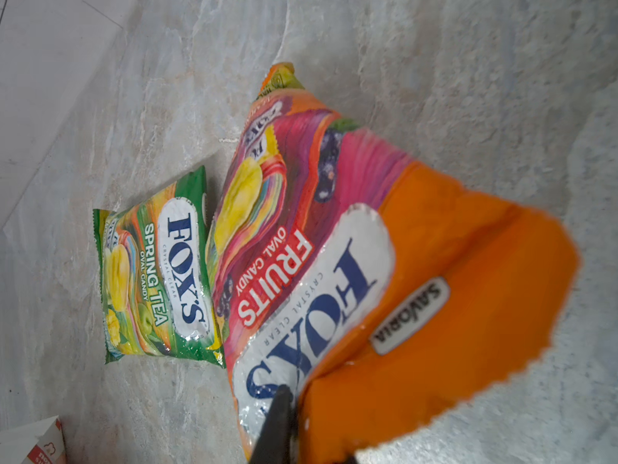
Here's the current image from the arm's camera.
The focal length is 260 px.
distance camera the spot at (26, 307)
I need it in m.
0.440 meters from the camera.
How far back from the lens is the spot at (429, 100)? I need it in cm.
13.4 centimeters.
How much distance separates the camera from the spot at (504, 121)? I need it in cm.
Roughly 11.9 centimeters from the viewpoint.
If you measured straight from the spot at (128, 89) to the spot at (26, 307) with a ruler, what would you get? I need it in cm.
Somewhere around 44.3 centimeters.
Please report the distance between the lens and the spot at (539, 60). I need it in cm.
Maybe 11.5 centimeters.
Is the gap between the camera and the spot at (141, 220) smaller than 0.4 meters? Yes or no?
Yes
